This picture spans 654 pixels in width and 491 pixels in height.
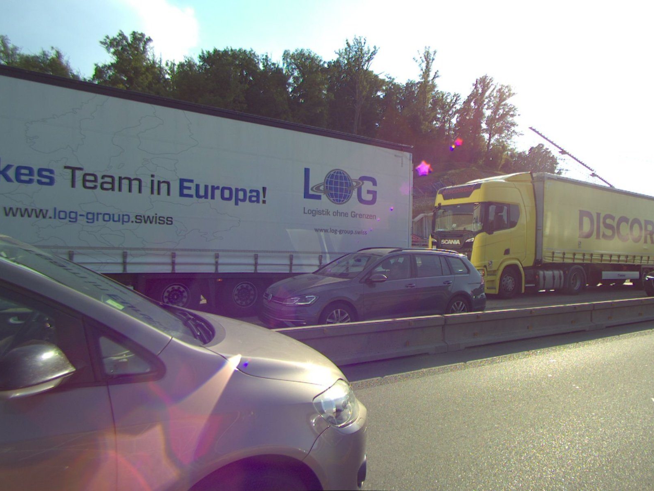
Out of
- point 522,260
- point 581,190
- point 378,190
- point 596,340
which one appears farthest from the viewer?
point 581,190

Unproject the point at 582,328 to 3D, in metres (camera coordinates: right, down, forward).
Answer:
(4.90, 1.52, 7.43)

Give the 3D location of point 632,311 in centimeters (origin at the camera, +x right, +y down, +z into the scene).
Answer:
(696, 143, 876)

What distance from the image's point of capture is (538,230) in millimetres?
13104

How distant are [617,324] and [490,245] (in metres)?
4.49

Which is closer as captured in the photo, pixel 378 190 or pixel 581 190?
pixel 378 190

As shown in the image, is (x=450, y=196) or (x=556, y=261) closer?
(x=450, y=196)

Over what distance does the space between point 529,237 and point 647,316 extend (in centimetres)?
438

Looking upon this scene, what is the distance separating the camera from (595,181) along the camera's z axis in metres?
14.9

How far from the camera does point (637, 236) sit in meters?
16.6

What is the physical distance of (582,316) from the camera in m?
7.74

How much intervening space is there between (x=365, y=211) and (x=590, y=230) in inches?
411

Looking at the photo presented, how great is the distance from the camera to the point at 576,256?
14326 millimetres

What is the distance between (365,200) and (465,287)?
3242mm

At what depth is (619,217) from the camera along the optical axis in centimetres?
1587

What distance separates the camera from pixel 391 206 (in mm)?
10029

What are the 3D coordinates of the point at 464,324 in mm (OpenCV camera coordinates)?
(2144, 1172, 6118)

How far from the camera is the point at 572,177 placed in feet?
46.2

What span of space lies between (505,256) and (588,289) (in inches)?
212

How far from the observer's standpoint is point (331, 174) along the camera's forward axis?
9176 millimetres

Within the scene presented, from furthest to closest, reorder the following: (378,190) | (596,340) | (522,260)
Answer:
1. (522,260)
2. (378,190)
3. (596,340)

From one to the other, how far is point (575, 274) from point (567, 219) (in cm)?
206

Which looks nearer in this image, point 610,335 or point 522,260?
point 610,335
